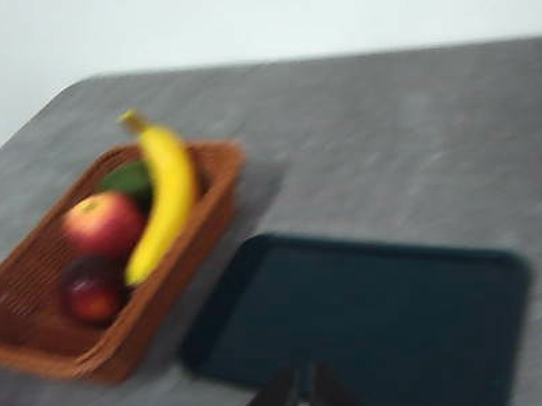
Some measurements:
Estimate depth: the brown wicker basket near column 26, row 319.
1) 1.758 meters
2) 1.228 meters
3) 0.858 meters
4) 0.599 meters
4
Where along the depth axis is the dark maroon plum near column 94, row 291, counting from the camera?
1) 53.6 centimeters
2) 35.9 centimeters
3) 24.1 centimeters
1
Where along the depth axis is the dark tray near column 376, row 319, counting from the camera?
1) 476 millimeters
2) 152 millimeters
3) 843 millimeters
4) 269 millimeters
1
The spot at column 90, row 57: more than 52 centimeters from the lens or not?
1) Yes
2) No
1
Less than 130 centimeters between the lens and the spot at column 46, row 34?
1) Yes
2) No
1
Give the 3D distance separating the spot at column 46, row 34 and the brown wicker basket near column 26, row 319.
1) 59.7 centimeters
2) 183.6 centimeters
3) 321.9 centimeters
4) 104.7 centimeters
1
